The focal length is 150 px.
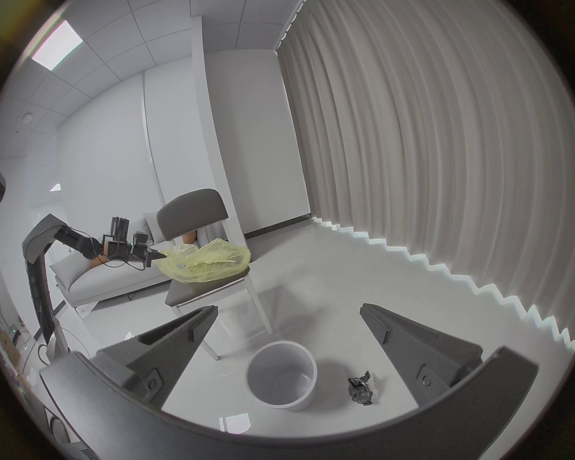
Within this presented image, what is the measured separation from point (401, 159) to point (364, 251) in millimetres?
816

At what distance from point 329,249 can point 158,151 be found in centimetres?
239.4

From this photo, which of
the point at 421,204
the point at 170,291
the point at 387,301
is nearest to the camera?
the point at 170,291

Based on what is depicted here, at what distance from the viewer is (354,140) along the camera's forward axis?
4.118 feet

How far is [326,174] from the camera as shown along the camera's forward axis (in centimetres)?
174.9

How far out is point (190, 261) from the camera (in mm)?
516

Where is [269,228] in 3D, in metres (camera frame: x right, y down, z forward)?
(-0.276, -0.025, 2.318)

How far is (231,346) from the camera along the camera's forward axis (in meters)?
0.702

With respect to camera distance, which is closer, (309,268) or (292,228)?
(309,268)

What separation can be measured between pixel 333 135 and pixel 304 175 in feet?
2.989

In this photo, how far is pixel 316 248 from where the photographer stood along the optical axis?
5.159ft

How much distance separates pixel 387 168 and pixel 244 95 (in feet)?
6.851

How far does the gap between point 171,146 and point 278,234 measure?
1.839 metres

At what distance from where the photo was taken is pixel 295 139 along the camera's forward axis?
2127 millimetres

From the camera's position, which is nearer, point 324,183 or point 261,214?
point 324,183

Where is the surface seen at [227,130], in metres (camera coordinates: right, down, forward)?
(-0.803, -1.340, 1.794)

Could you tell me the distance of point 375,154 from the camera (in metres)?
1.110

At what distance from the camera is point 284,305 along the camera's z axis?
0.946 m

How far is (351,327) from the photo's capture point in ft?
2.245

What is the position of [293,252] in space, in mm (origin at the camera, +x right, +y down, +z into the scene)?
(57, 226, 1595)

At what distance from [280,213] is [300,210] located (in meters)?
0.333

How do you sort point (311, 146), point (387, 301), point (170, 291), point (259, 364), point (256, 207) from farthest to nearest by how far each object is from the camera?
point (256, 207), point (311, 146), point (387, 301), point (170, 291), point (259, 364)

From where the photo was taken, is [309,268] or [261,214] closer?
[309,268]
